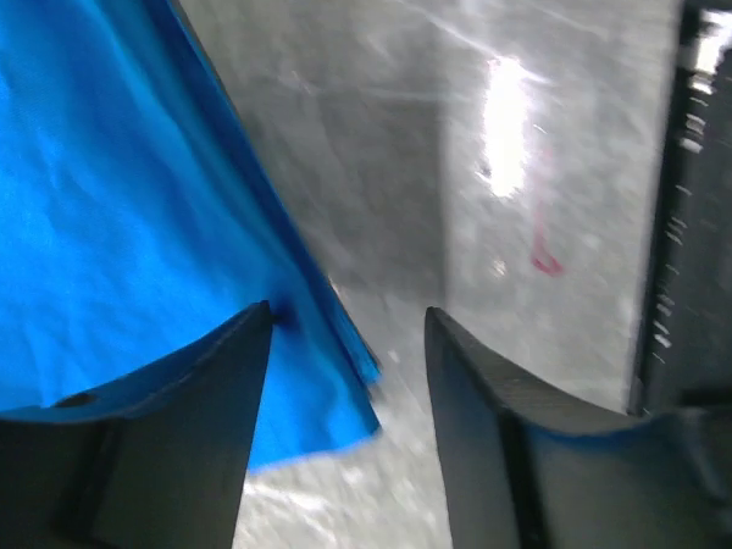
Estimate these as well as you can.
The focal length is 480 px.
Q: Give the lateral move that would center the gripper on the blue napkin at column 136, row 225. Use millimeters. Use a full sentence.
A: Laterally, the blue napkin at column 136, row 225 lies away from the gripper tips by 64 mm left.
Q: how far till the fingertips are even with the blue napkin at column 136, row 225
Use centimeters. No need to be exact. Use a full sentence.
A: The forward offset of the blue napkin at column 136, row 225 from the gripper's fingertips along the gripper's pointing direction is 2 cm.
